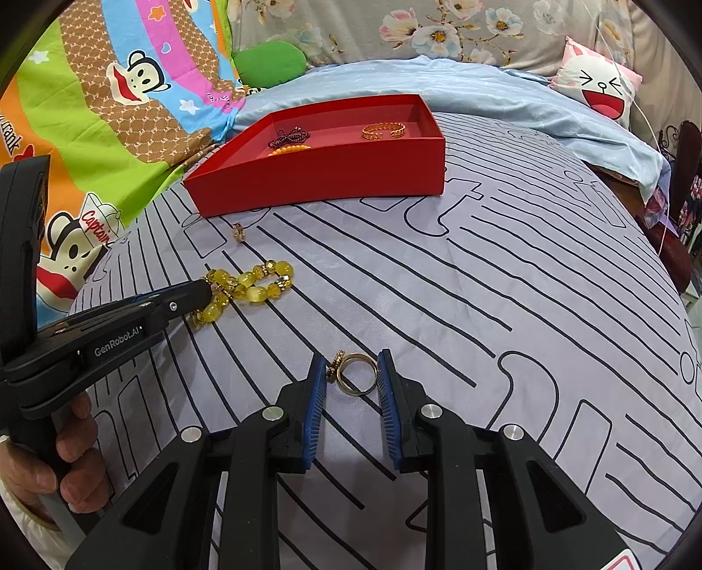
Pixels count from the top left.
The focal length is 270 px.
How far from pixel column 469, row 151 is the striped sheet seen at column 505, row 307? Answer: 21.9 cm
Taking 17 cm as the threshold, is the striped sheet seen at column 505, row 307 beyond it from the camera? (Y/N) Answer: N
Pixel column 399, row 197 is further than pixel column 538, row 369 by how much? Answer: 10.4 cm
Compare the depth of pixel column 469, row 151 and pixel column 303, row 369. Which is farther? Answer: pixel column 469, row 151
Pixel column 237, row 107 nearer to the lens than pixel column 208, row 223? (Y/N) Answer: N
